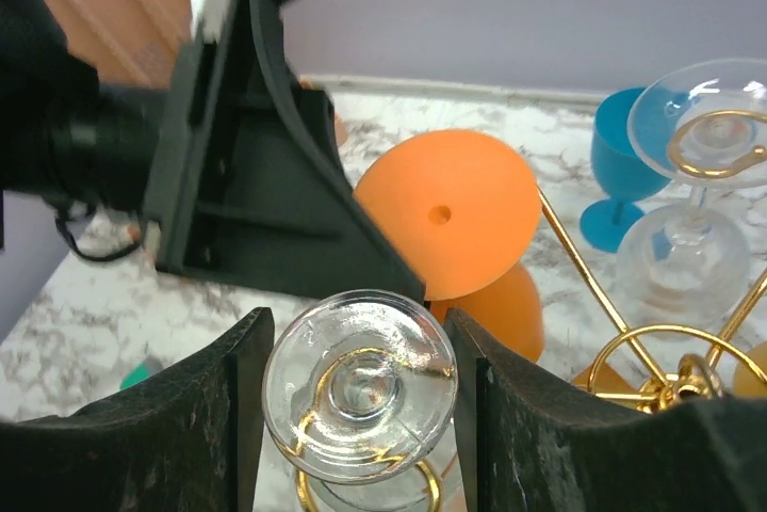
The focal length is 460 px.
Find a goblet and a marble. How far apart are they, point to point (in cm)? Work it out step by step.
Goblet: at (359, 373), depth ≈ 12.5 cm
Marble: at (115, 314), depth ≈ 64.8 cm
Difference in the image plane ≈ 37.1 cm
Depth difference = 64.8 − 12.5 = 52.3 cm
Total distance = √(difference in the image plane² + depth difference²) = √(37.1² + 52.3²) = 64.1 cm
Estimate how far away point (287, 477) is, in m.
0.480
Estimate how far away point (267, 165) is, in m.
0.159
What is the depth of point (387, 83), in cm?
75.6
